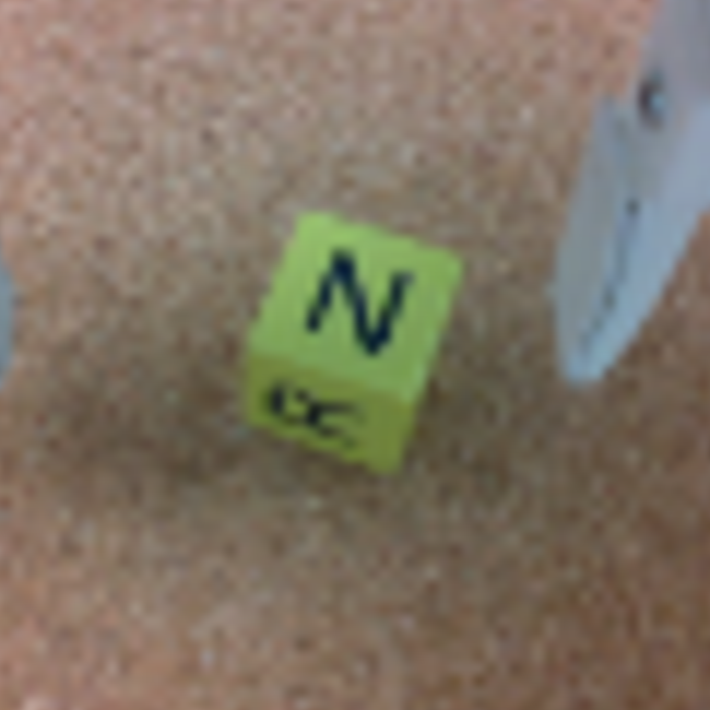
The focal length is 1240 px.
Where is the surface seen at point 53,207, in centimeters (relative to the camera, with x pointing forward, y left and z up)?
(29.6, 7.2, 3.6)

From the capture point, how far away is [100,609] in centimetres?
24.8

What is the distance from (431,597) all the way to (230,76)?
14.6 cm

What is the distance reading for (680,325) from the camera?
29.0 centimetres

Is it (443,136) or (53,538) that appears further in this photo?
(443,136)

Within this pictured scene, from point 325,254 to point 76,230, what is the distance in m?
0.07

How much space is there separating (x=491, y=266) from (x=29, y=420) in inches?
4.39

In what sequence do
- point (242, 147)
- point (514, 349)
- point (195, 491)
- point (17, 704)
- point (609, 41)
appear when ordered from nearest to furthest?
point (17, 704) → point (195, 491) → point (514, 349) → point (242, 147) → point (609, 41)

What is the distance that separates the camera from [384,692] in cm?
24.4

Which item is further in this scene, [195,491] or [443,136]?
[443,136]

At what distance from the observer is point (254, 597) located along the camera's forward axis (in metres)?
0.25

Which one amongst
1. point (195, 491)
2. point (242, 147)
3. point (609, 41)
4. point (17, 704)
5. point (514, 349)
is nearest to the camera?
point (17, 704)

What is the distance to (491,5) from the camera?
0.34 m

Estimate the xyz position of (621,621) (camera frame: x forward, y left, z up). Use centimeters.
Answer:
(25.4, -5.3, -5.4)

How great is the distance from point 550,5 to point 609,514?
0.484ft

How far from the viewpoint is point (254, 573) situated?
0.25 meters

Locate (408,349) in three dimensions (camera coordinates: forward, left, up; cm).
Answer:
(24.3, -1.0, 0.1)

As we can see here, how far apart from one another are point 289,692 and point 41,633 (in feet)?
0.16

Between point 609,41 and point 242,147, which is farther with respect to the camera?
point 609,41

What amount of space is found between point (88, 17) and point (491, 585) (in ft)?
0.60

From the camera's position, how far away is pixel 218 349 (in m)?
0.28

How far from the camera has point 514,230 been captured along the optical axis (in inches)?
11.81

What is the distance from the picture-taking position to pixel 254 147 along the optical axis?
30.8 centimetres
